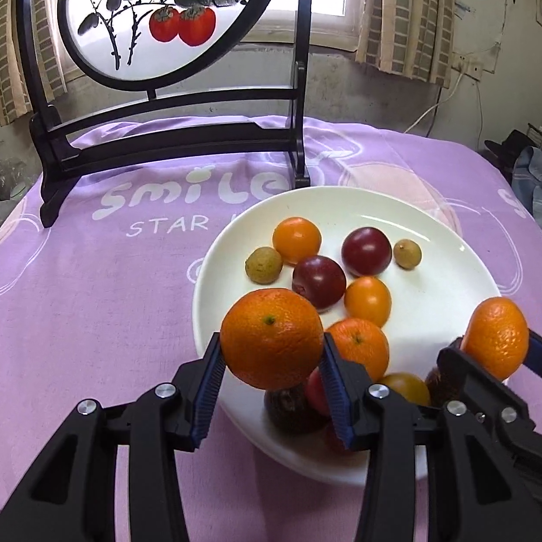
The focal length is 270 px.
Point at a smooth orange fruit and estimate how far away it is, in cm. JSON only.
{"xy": [271, 336], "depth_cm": 9.6}
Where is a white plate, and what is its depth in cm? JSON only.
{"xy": [436, 296], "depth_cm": 20.5}
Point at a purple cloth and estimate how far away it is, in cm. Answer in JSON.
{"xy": [74, 310], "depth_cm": 18.8}
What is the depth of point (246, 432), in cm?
11.7
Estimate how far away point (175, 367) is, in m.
0.170
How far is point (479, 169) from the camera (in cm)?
35.3
